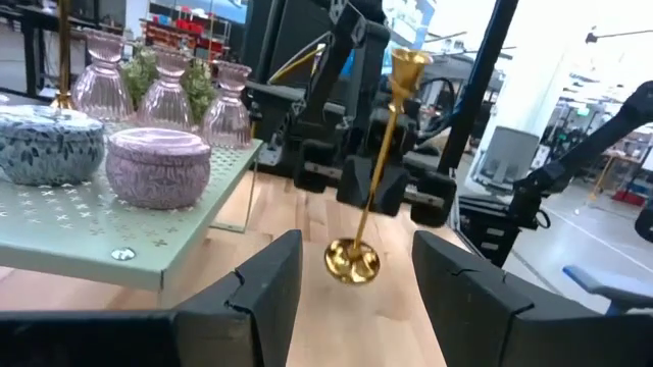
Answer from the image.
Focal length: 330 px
The forward offset of the lilac candle from the gripper's fingertips along the tool axis is 3 inches.
Measured against the claw, the lilac candle lies left.
